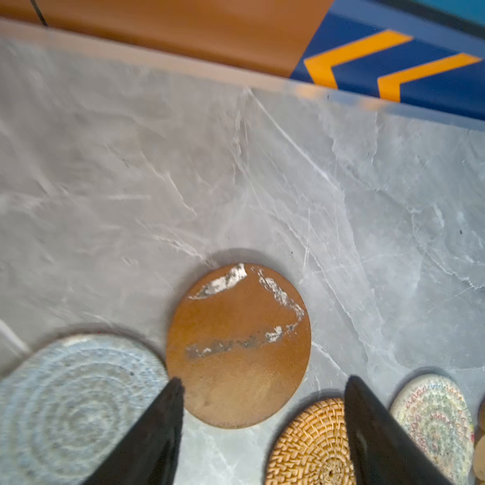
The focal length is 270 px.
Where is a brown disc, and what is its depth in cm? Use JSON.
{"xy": [239, 334], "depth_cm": 20.0}
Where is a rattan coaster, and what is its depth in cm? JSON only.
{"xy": [311, 455], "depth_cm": 21.5}
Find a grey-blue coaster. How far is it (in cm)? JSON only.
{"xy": [58, 413], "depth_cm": 16.7}
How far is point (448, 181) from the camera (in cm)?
29.8
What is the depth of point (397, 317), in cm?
25.9
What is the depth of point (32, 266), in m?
0.17
